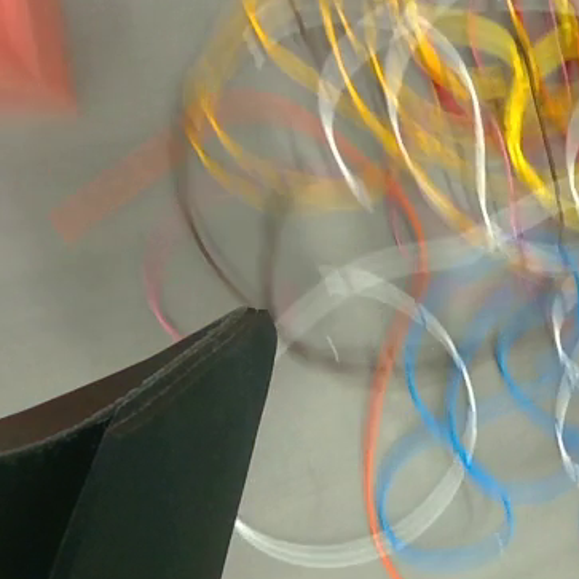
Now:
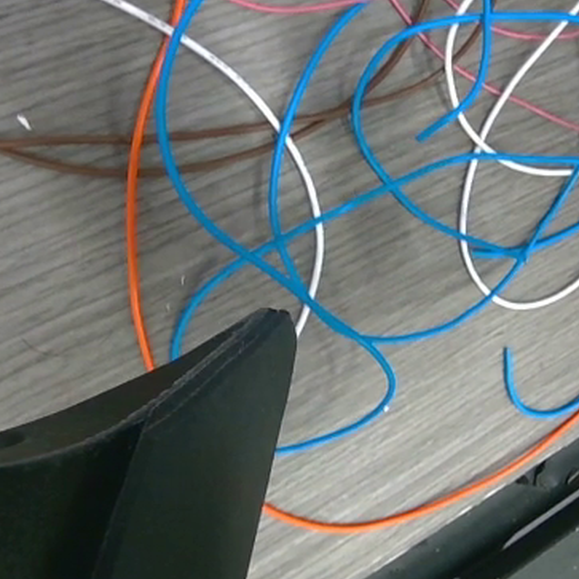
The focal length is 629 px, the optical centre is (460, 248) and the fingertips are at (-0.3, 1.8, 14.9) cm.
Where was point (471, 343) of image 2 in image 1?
[560, 512]
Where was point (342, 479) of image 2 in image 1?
out of view
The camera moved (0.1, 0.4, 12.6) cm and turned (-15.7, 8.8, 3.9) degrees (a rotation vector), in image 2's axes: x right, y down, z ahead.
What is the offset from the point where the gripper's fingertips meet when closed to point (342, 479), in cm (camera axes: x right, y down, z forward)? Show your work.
Same point in image 1: out of view, so can't triangulate
Estimated depth: about 19.8 cm
Right of the camera = (x - centre x) * depth / focal length = (342 - 460) * 19.8 / 629 = -3.7 cm
Down from the camera = (y - centre y) * depth / focal length = (479 - 248) * 19.8 / 629 = 7.3 cm
Offset = (right, down, depth) - fingertips = (-3.7, 7.3, 19.8) - (-0.3, 1.8, 14.9) = (-3.4, 5.5, 4.9) cm
Would closing now pinch that exact spot? no
